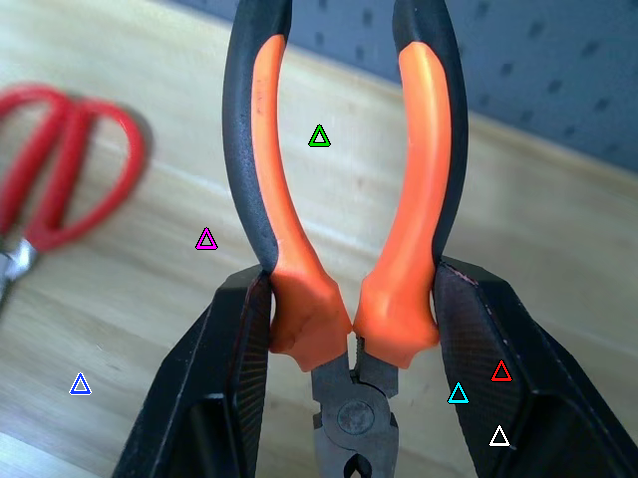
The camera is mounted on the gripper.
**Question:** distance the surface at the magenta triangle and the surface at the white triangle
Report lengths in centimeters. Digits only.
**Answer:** 15.9

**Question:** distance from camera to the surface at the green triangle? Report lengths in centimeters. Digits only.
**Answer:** 21.5

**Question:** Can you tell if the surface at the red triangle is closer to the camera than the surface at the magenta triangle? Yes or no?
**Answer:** Yes.

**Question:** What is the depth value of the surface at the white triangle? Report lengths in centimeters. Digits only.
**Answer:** 6.6

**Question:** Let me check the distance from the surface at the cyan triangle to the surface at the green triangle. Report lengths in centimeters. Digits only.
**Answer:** 16.2

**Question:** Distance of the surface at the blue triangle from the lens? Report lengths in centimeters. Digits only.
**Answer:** 17.7

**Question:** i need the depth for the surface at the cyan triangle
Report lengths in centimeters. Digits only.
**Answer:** 8.4

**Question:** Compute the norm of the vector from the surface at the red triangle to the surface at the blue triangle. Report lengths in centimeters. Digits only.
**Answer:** 18.3

